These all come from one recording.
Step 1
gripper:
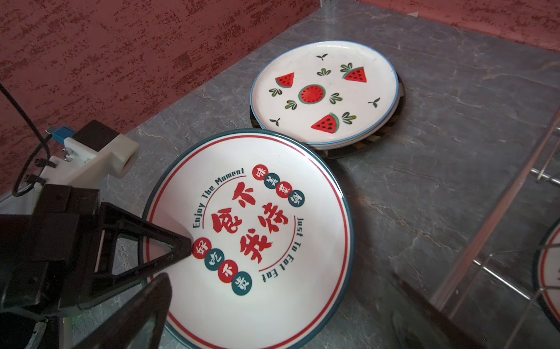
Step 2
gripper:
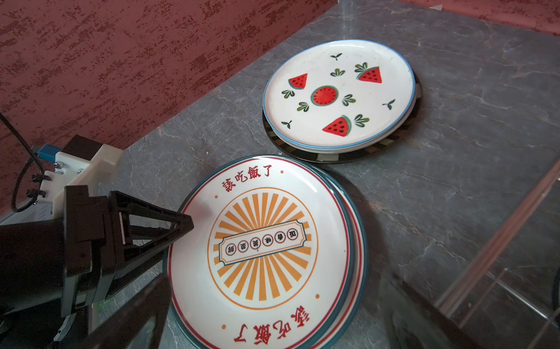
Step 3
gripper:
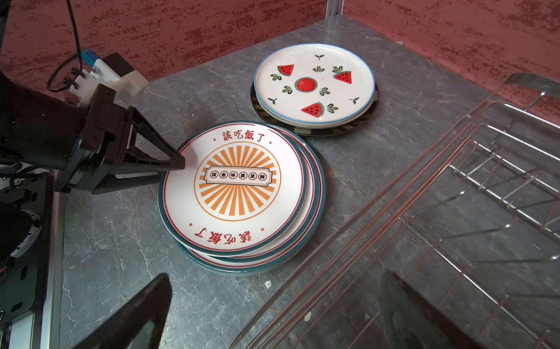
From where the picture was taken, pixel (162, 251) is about 261 millimeters away.
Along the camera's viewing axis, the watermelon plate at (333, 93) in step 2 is 317 millimeters out.
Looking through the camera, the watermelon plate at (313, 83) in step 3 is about 379 millimeters away.
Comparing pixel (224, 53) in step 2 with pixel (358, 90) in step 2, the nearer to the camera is pixel (358, 90) in step 2.
